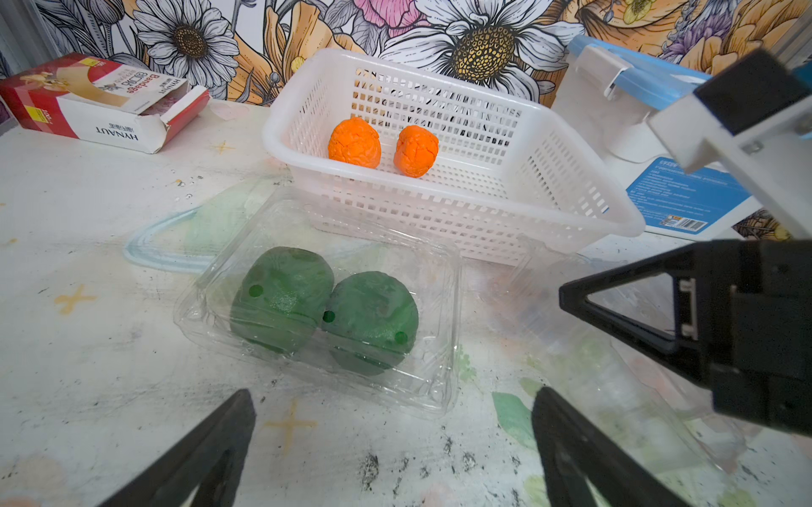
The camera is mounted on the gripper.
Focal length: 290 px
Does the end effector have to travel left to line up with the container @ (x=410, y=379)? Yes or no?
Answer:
No.
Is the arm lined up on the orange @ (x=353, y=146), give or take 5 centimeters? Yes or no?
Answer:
No.
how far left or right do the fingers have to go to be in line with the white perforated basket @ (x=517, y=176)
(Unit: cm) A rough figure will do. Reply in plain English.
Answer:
The left-right offset of the white perforated basket @ (x=517, y=176) with respect to the end effector is 19 centimeters to the right.
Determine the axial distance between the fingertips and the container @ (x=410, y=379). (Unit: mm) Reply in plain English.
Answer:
The axial distance from the jaws to the container @ (x=410, y=379) is 93 millimeters.
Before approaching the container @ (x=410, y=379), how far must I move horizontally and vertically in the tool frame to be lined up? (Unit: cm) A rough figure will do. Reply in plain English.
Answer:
The alignment correction needed for the container @ (x=410, y=379) in the gripper's own frame is 1 centimeter to the right and 10 centimeters down.
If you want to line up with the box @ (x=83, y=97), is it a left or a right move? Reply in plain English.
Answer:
The lateral correction needed for the box @ (x=83, y=97) is to the left.
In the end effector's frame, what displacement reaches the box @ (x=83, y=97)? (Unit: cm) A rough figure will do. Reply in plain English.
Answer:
Measured from the fingertips in the end effector's frame, the box @ (x=83, y=97) lies 34 centimeters to the left, 8 centimeters up and 28 centimeters forward.
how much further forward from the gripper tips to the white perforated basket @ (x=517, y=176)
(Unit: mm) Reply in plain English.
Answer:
Along the gripper's pointing direction, the white perforated basket @ (x=517, y=176) lies ahead of the fingertips by 374 millimeters.
